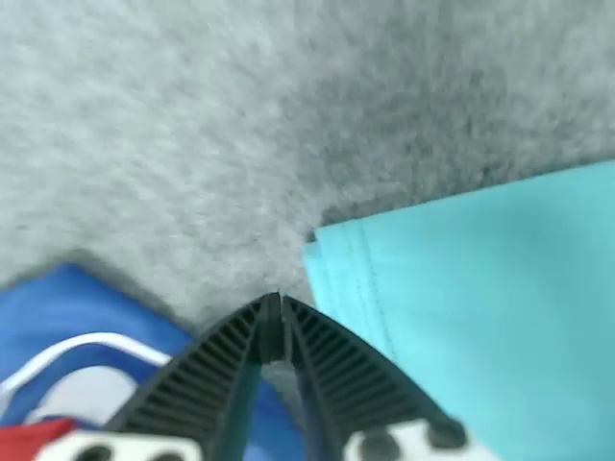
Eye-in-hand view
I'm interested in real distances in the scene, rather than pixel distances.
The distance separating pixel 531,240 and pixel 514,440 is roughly 0.085 m.
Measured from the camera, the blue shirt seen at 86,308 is 0.189 m away.
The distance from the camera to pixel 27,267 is 0.212 m.
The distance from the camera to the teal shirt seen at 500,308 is 0.177 m.
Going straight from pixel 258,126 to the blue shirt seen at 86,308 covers 0.108 m.
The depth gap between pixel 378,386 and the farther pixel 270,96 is 0.090 m.
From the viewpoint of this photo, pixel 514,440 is 0.183 m away.
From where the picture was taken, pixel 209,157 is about 0.188 m away.
